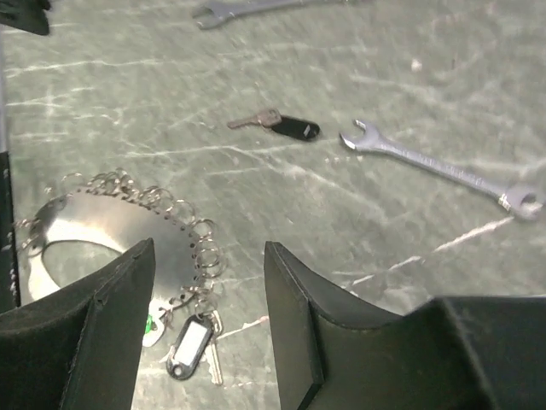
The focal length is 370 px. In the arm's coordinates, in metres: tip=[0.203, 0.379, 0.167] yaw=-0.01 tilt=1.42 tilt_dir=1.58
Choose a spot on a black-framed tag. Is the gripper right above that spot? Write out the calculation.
Black-framed tag: pixel (191, 342)
Going straight down, the gripper lands at: (238, 332)
Error right in the image ≈ -0.035 m
Error up in the image ≈ -0.007 m
Image right, in the arm's axes = (cos(yaw), sin(yaw)) = (cos(-0.01), sin(-0.01)) = (1.000, -0.010)
Image up, in the arm's axes = (-sin(yaw), cos(yaw)) = (0.010, 1.000)
Move = error right × image right + error up × image up = -0.035 × (1.000, -0.010) + (-0.007) × (0.010, 1.000) = (-0.035, -0.007) m
New position = tip + move = (0.203, 0.379) + (-0.035, -0.007) = (0.168, 0.372) m
Distance to move = √((-0.035)² + (-0.007)²) = 0.036 m
Lined up (within 0.02 m)? 0.036 ≥ 0.02, so no
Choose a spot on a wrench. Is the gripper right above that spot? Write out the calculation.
Wrench: pixel (445, 171)
Going straight down, the gripper lands at: (238, 332)
Error right in the image ≈ 0.184 m
Error up in the image ≈ 0.129 m
Image right, in the arm's axes = (cos(yaw), sin(yaw)) = (cos(-0.01), sin(-0.01)) = (1.000, -0.010)
Image up, in the arm's axes = (-sin(yaw), cos(yaw)) = (0.010, 1.000)
Move = error right × image right + error up × image up = 0.184 × (1.000, -0.010) + 0.129 × (0.010, 1.000) = (0.185, 0.127) m
New position = tip + move = (0.203, 0.379) + (0.185, 0.127) = (0.388, 0.506) m
Distance to move = √(0.185² + 0.127²) = 0.224 m
Lined up (within 0.02 m)? 0.224 ≥ 0.02, so no
